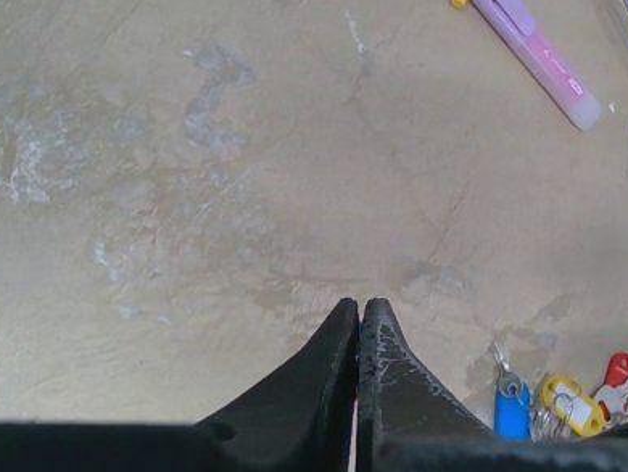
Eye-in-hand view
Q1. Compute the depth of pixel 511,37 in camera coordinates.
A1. ~38.4 cm

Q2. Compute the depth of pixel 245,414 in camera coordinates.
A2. ~8.2 cm

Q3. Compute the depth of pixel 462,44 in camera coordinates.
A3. ~38.3 cm

